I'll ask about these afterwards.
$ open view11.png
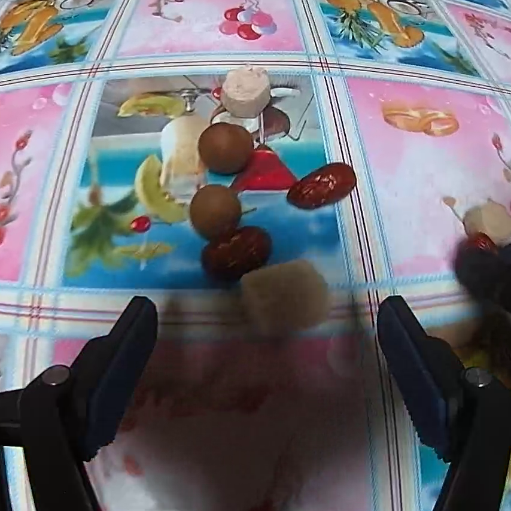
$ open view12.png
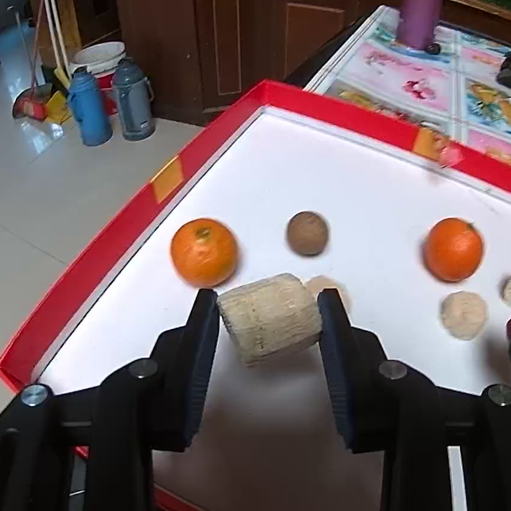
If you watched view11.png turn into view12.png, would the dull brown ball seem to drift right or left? Right.
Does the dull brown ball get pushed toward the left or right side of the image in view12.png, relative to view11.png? Right.
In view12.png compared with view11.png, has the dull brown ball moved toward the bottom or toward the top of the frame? Toward the bottom.
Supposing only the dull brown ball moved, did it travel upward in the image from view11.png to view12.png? No.
